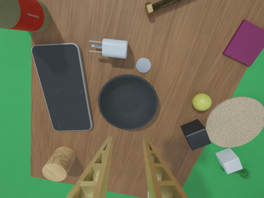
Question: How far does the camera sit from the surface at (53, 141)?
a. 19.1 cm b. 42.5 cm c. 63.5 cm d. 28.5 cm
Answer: d

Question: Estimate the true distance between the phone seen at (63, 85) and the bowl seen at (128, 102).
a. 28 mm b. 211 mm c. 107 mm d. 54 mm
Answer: c

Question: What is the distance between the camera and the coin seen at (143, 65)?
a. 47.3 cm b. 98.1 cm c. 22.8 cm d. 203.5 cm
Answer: c

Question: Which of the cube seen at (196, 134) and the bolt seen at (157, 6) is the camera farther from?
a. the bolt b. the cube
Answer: b

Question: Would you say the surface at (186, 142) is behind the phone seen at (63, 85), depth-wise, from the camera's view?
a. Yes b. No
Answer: a

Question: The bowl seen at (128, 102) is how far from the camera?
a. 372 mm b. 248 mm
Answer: b

